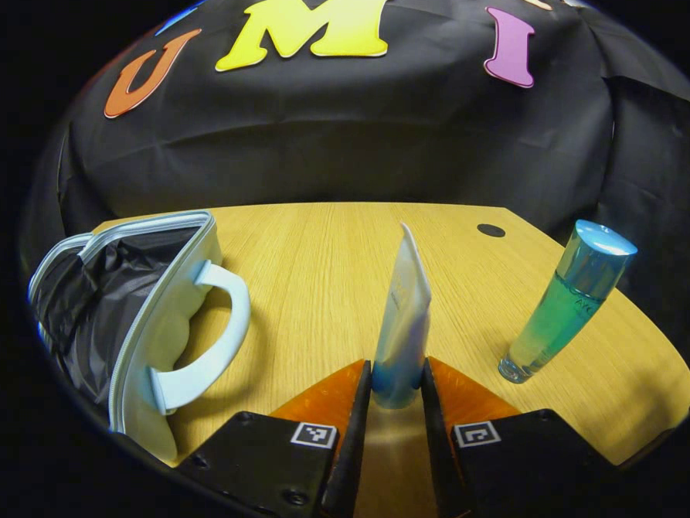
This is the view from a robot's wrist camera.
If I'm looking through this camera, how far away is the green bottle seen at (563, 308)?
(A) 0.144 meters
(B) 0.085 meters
(B)
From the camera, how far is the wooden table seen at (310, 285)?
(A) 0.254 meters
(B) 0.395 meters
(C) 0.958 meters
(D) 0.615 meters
(A)
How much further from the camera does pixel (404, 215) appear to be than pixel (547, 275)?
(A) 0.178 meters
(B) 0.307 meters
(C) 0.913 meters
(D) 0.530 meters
(A)
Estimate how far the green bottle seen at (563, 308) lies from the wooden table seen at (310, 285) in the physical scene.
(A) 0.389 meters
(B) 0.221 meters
(B)
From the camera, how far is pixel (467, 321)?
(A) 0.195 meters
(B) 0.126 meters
(A)
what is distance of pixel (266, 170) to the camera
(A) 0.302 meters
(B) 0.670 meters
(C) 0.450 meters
(C)
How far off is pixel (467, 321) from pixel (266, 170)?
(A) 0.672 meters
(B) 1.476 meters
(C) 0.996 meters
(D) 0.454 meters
(D)
